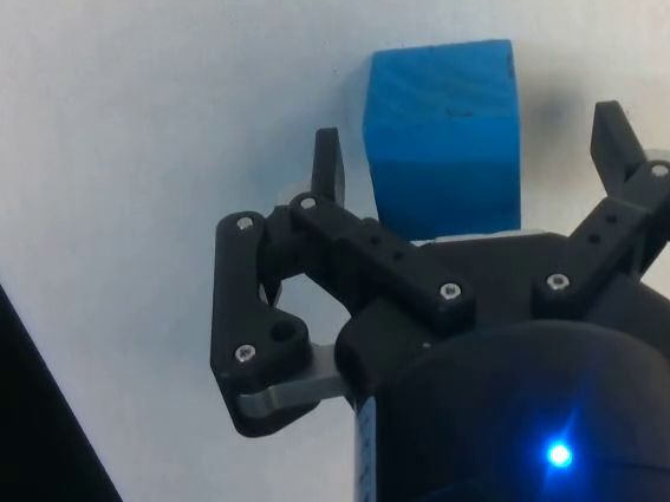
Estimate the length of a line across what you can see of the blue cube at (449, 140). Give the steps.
Actual size ≈ 4.8 cm
Opposite edges: (365, 149), (519, 134)
Apparent size = √((519 - 365)² + (149 - 134)²) = 155 px
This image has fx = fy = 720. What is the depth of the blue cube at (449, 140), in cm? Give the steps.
Depth = focal length · actual size / apparent size = 720 · 4.8 / 155 = 22.3 cm
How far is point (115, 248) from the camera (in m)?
0.33
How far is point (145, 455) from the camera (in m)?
0.45
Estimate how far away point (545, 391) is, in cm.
10.9
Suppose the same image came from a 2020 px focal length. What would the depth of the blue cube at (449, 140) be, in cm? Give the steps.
Depth = focal length · actual size / apparent size = 2020 · 4.8 / 155 = 62.6 cm
